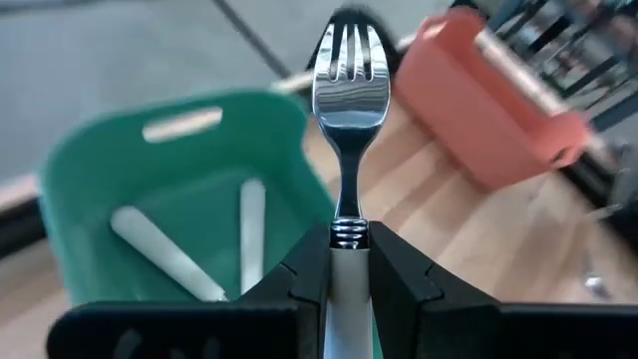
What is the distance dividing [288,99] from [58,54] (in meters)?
1.48

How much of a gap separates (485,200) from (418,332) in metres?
0.34

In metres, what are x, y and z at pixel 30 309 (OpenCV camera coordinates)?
(-0.159, 0.069, 0.175)

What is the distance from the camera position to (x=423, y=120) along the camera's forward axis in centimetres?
38.3

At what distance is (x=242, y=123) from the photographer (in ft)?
0.73

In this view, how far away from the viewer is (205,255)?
8.62 inches

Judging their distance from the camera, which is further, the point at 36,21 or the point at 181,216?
the point at 36,21

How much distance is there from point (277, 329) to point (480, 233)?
345 mm

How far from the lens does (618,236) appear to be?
42.1 cm

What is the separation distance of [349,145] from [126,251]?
0.17m

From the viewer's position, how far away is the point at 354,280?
9.5cm

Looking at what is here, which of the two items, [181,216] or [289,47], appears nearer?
[181,216]

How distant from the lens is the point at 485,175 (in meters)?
0.36

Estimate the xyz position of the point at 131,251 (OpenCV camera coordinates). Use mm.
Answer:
(-121, 44, 203)

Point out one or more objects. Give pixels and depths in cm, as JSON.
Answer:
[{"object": "white handle", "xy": [348, 263], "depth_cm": 9.6}, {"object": "white-handled metal fork", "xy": [349, 74], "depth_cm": 12.0}]

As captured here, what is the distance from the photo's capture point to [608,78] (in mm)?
2285

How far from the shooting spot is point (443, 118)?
36.1 centimetres

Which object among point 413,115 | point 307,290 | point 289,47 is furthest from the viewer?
point 289,47
